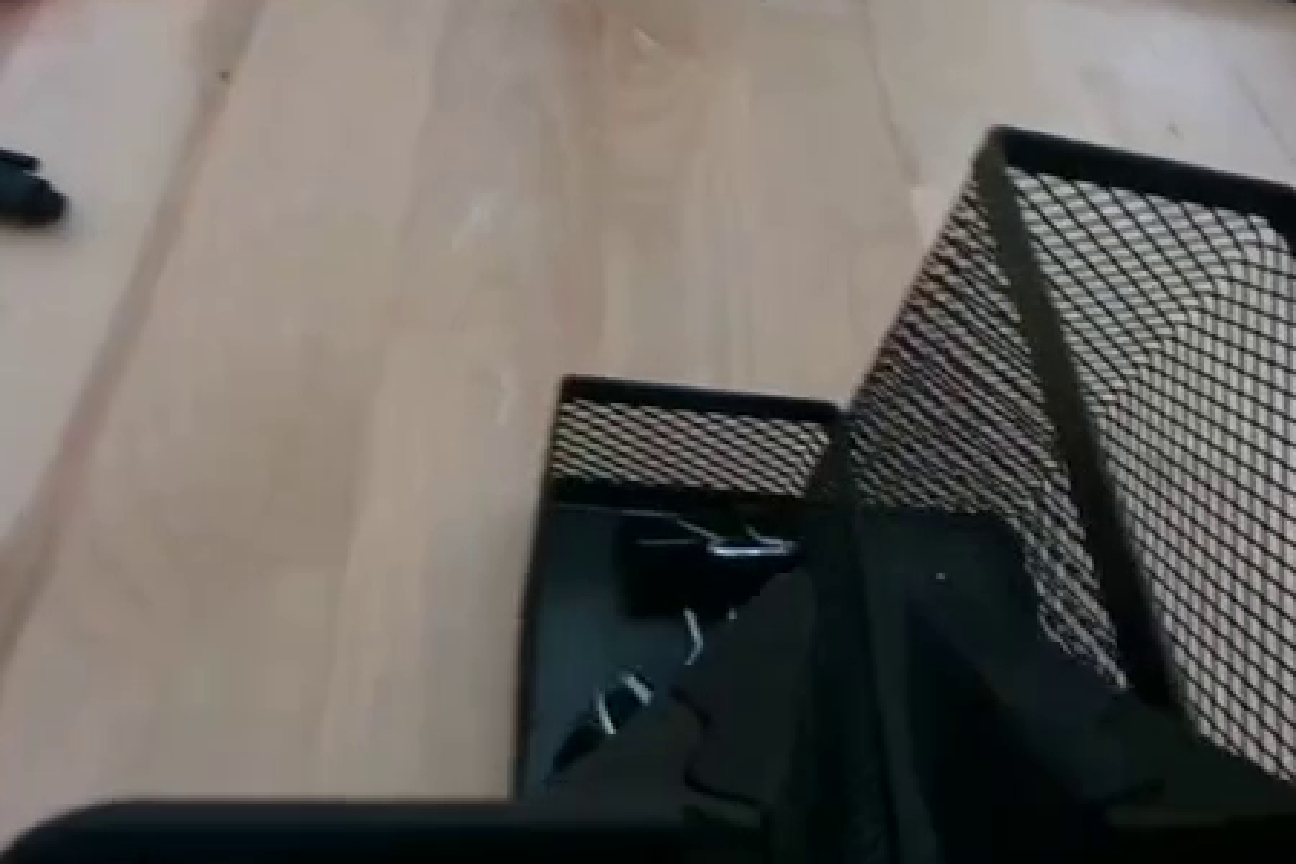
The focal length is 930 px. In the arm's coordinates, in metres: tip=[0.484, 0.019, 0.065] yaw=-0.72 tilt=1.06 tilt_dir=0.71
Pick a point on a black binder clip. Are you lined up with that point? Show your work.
Black binder clip: pixel (681, 568)
Going straight down, the gripper lands at: (724, 804)
Gap right in the picture ≈ -0.012 m
Gap up in the picture ≈ 0.040 m
Picture right, in the arm's axes = (cos(yaw), sin(yaw)) = (cos(-0.72), sin(-0.72)) = (0.752, -0.659)
Picture up, in the arm's axes = (-sin(yaw), cos(yaw)) = (0.659, 0.752)
Move = gap right × picture right + gap up × picture up = -0.012 × (0.752, -0.659) + 0.040 × (0.659, 0.752) = (0.017, 0.038) m
Target = tip + move = (0.484, 0.019) + (0.017, 0.038) = (0.501, 0.057) m
Distance to move = √(0.017² + 0.038²) = 0.042 m
Lined up (within 0.02 m)? 0.042 ≥ 0.02, so no
